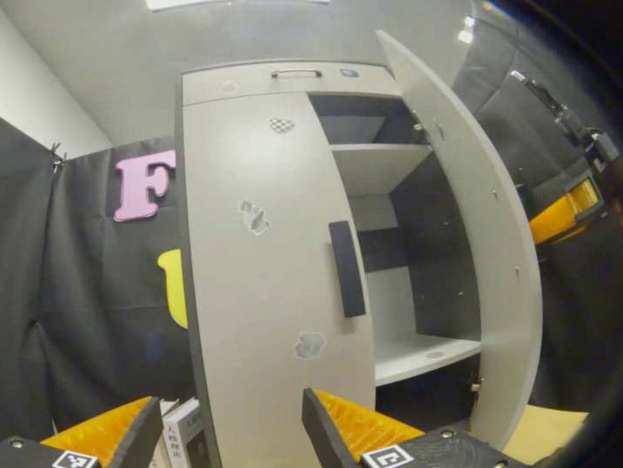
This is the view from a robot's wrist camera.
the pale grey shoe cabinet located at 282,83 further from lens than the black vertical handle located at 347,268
Yes.
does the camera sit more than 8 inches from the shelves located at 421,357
Yes.
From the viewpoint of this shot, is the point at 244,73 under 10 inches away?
No.
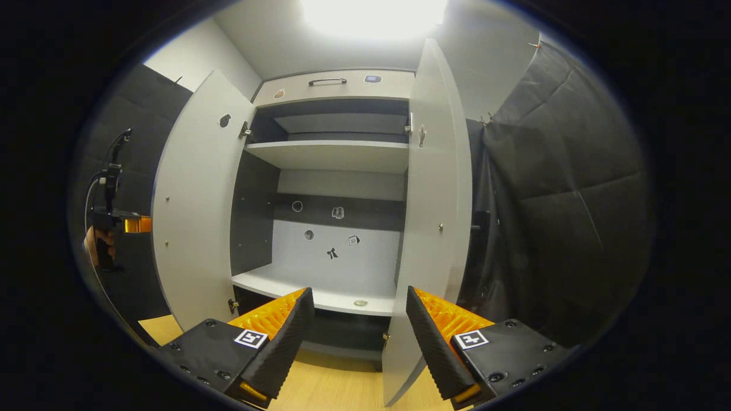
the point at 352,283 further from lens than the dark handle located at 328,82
Yes.
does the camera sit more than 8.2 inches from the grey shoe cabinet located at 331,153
No.
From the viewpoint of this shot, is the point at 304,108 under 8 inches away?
Yes.
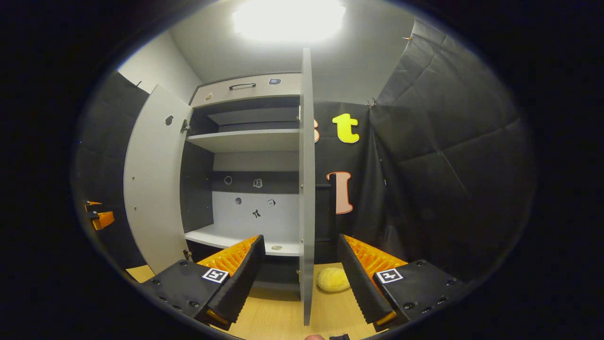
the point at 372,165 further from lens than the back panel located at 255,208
Yes.
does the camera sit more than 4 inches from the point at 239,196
Yes.
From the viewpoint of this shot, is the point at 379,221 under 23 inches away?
Yes.
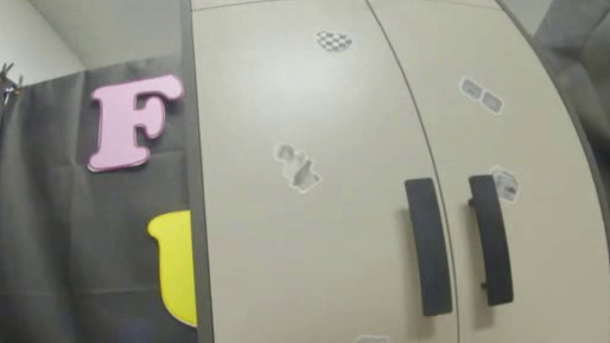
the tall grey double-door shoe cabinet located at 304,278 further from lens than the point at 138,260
No.
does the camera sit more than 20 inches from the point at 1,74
Yes.
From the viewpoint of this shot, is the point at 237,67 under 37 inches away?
Yes.
